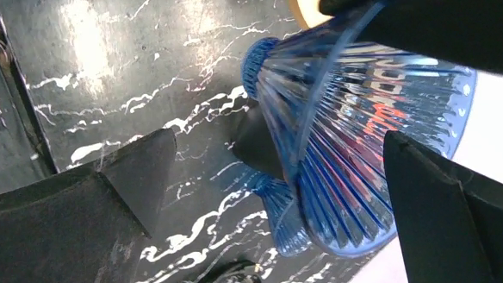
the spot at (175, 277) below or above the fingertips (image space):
below
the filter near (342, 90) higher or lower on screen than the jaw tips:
higher
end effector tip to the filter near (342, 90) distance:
0.032 m
